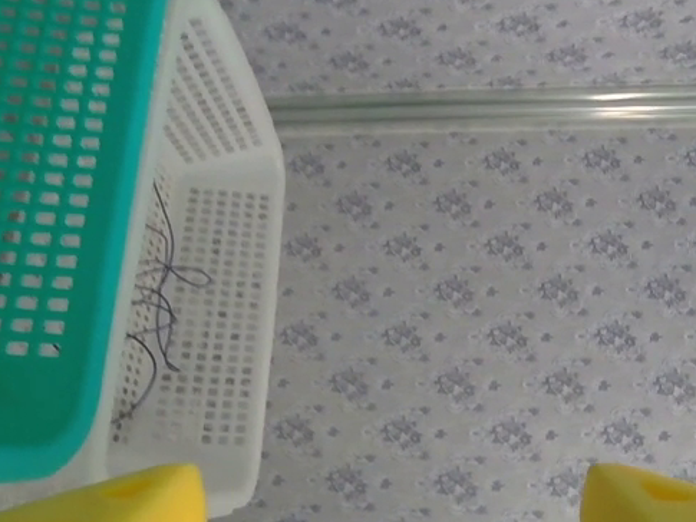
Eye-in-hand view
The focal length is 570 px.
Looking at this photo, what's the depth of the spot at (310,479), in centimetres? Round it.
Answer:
66 centimetres
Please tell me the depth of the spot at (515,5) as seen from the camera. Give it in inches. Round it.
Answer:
23 inches
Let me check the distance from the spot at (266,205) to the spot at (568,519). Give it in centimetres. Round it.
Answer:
49 centimetres
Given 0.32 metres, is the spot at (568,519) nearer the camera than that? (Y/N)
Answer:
N
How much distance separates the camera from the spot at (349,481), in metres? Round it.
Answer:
0.66 metres
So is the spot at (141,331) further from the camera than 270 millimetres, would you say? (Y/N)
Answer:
Y
